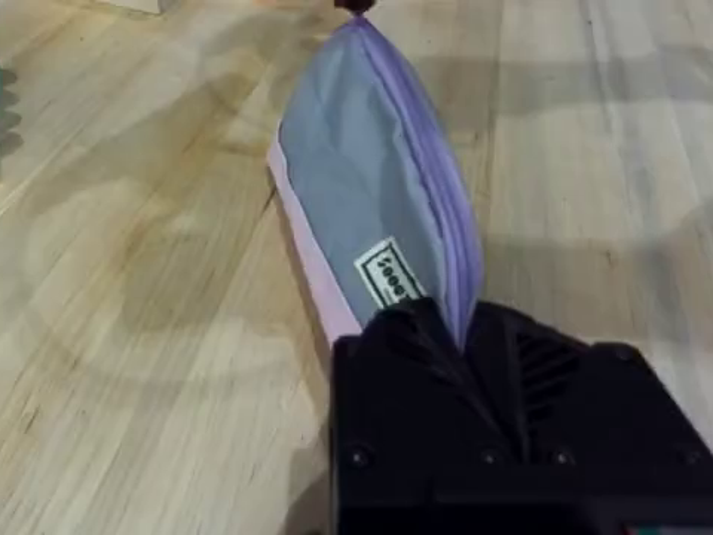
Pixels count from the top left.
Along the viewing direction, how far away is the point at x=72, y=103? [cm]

36.5 cm

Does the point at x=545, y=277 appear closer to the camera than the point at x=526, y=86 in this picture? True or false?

true

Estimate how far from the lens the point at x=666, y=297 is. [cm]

32.9 cm

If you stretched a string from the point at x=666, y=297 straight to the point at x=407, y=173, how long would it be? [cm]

21.1 cm

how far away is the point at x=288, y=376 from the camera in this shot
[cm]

25.8 cm

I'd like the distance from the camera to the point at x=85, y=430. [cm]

22.6 cm

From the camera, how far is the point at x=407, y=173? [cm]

20.5 cm

